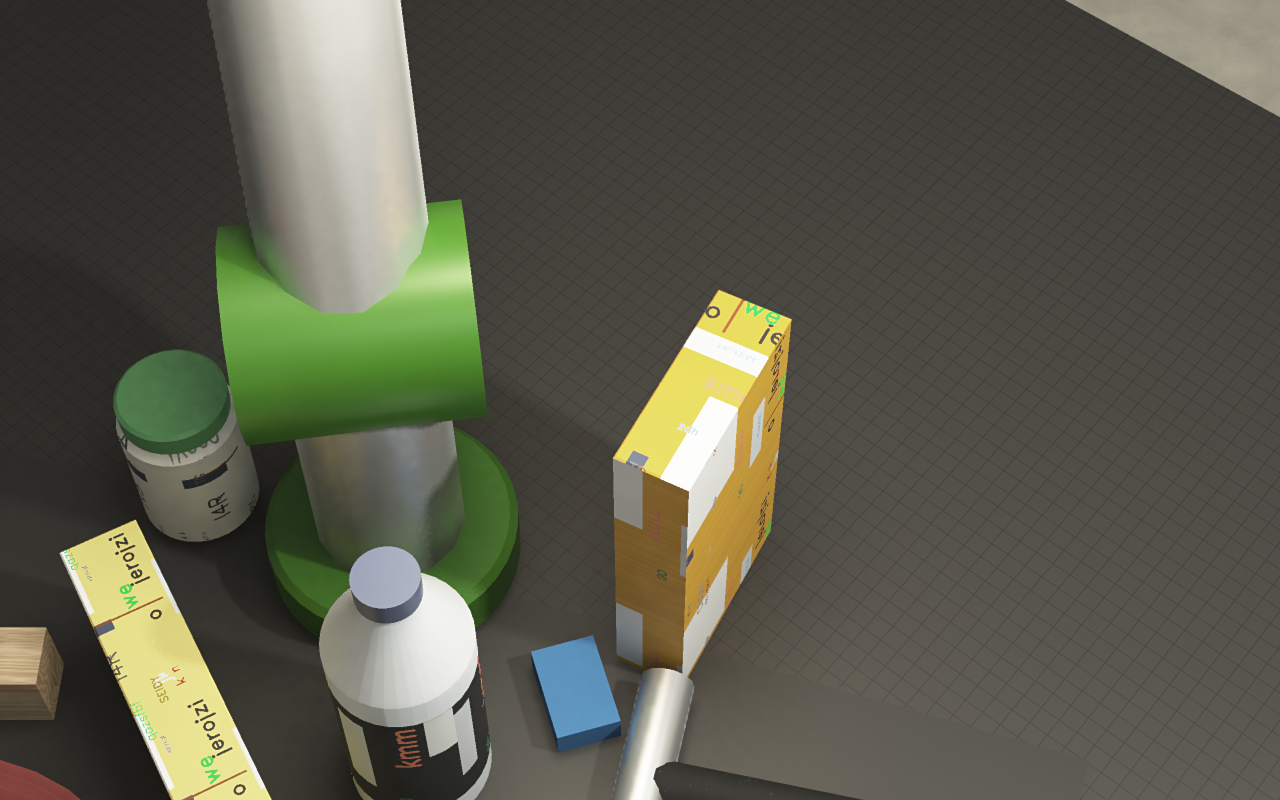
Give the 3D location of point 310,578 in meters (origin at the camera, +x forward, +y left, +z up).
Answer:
(1.032, 0.164, -0.089)

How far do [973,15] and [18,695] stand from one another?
70.8cm

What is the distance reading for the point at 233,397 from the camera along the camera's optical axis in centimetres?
87.5

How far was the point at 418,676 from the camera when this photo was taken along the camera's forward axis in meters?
0.890

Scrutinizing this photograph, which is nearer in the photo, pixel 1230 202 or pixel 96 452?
pixel 96 452

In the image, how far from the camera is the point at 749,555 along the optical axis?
1062 mm

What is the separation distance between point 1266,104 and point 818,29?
0.941 m

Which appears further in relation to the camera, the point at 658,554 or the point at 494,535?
the point at 494,535

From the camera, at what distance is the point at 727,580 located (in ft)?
3.396

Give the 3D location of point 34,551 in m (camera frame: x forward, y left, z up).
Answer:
(1.082, 0.316, -0.079)

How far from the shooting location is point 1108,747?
3.343ft

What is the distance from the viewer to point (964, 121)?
1256 millimetres

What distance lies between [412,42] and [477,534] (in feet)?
1.267

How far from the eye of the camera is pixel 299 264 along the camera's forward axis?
2.814 ft

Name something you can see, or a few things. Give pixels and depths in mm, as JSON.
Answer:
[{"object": "jar", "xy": [185, 445], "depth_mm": 1012}, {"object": "block", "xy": [576, 694], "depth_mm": 1016}]

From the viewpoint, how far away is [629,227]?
1.208m

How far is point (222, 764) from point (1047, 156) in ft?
2.033

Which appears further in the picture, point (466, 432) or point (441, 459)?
point (466, 432)
